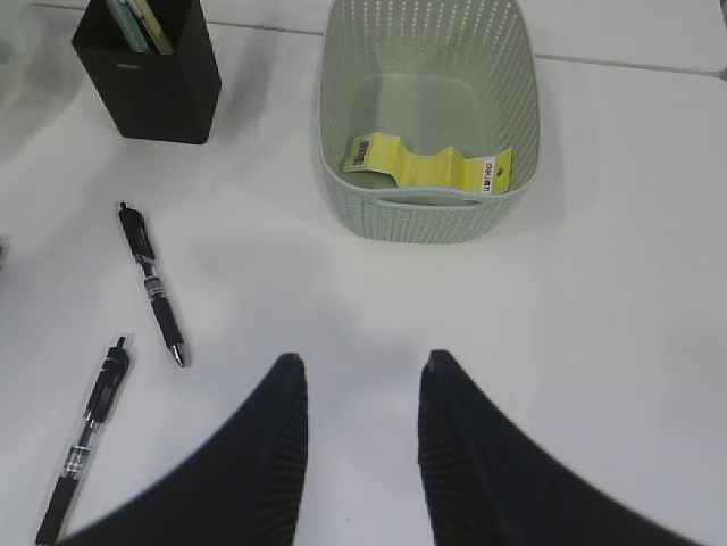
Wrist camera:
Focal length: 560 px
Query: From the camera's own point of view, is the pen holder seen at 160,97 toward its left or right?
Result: left
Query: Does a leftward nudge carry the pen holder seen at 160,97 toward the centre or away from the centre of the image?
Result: away from the centre
